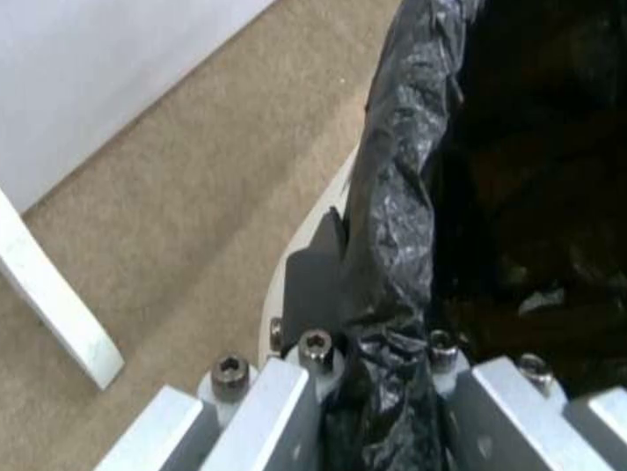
| the surface at (48, 179) z distance from camera | 37 cm |
| direct distance the surface at (167, 230)–the surface at (212, 62) | 17 cm |
| range the surface at (48, 179) to the surface at (30, 287) | 9 cm |
| the surface at (4, 400) distance from lens | 33 cm |
| how much farther the surface at (167, 230) is than the surface at (30, 287) | 10 cm |
| est. distance the surface at (4, 400) to the surface at (309, 70) | 41 cm |
| the surface at (309, 70) vs the surface at (21, 378) nearer | The surface at (21, 378) |
